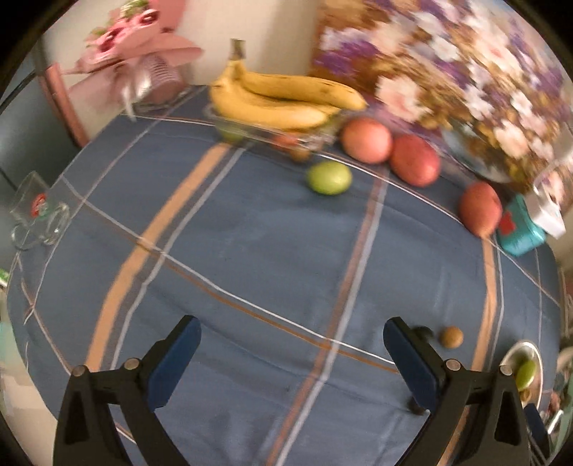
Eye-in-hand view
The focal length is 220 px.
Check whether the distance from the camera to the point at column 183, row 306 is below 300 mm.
yes
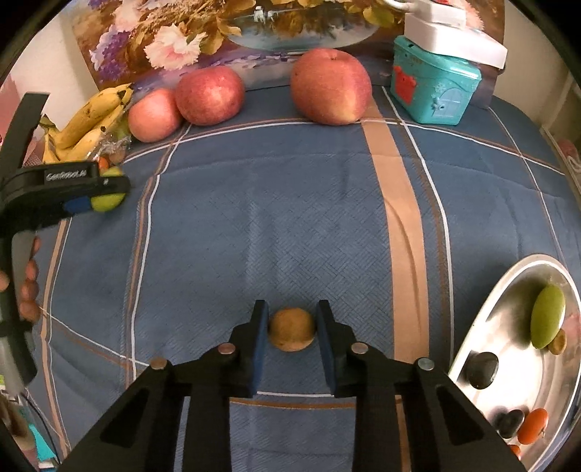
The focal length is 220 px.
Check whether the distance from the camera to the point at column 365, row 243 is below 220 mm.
yes
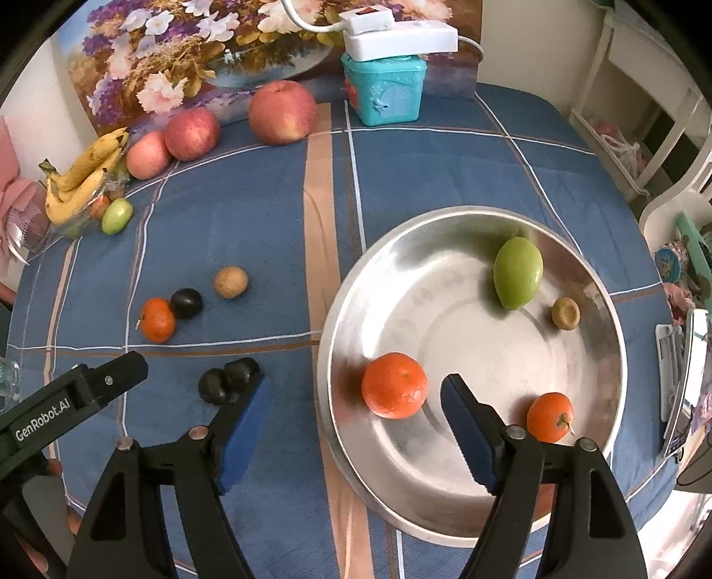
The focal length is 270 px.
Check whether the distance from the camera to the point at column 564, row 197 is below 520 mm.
yes
